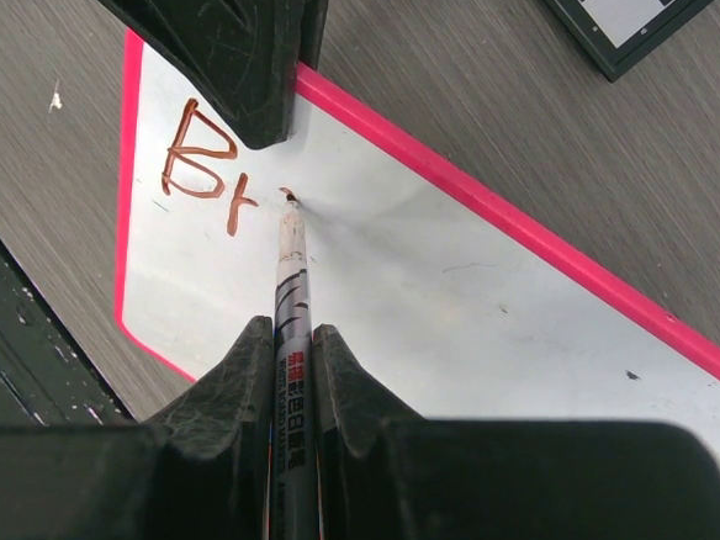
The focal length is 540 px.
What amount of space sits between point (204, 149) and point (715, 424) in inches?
7.24

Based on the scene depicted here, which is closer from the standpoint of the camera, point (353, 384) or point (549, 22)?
point (353, 384)

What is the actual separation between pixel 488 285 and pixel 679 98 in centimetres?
29.1

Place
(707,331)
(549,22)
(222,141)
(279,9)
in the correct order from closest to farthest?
1. (279,9)
2. (222,141)
3. (549,22)
4. (707,331)

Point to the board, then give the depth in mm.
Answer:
(529, 335), 179 mm

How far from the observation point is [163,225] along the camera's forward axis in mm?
226

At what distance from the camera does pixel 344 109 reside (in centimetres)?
14.2

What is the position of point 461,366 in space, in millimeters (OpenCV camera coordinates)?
(39, 37, 211)

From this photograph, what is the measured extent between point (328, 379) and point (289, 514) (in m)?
0.025

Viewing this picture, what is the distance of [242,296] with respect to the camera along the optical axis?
0.242 m

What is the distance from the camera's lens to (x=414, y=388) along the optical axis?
9.46 inches

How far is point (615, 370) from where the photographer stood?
174 mm

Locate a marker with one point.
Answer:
(290, 300)

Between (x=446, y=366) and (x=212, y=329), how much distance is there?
0.134 metres

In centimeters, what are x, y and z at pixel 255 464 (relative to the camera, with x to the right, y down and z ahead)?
(-1.7, 3.1, 8.4)

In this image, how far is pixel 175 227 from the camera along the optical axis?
0.731 feet

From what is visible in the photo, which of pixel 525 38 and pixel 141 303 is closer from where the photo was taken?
pixel 141 303

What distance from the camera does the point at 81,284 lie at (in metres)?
0.379

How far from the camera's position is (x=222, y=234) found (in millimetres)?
212
